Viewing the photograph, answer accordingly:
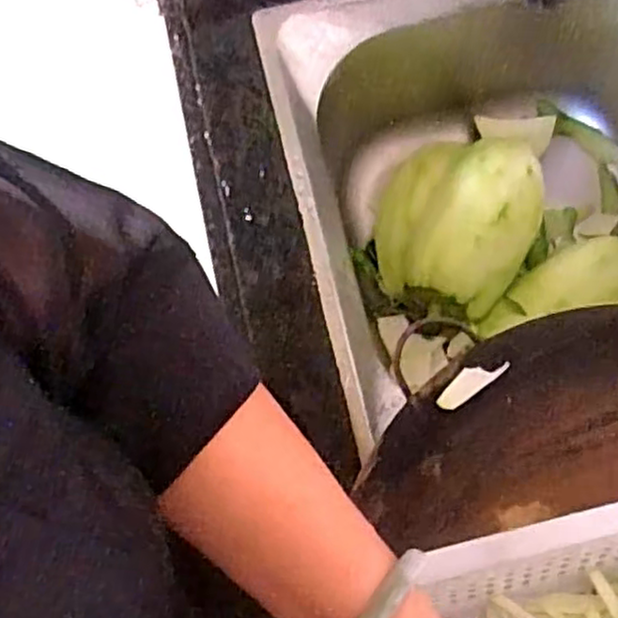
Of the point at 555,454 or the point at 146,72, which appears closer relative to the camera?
the point at 555,454

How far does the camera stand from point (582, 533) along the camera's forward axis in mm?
330

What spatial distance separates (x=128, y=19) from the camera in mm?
646

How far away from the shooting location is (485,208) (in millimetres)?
624

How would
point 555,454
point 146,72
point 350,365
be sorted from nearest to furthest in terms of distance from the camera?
point 555,454, point 350,365, point 146,72

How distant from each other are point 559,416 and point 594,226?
0.346 metres

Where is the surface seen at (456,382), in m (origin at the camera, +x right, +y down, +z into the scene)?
(0.095, 0.048, 0.444)

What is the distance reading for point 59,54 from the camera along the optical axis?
2.161ft

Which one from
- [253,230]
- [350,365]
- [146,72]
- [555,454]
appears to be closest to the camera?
[555,454]

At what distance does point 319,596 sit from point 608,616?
208 mm

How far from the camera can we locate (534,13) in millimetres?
669

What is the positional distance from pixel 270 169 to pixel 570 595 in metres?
0.373

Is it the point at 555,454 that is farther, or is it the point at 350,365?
the point at 350,365

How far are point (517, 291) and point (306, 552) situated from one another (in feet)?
1.452

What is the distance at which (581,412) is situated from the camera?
43.7cm

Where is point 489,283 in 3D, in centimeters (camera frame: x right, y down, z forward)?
(17.0, -2.3, 64.7)

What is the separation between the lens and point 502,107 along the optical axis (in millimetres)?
754

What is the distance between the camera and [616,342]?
1.455 ft

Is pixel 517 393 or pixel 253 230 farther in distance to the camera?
pixel 253 230

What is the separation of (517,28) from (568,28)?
5.0 cm

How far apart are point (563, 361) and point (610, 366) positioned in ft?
0.101

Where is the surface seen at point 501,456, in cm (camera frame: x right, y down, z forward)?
(12.2, 9.3, 43.4)

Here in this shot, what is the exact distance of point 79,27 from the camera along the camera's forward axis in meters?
0.644
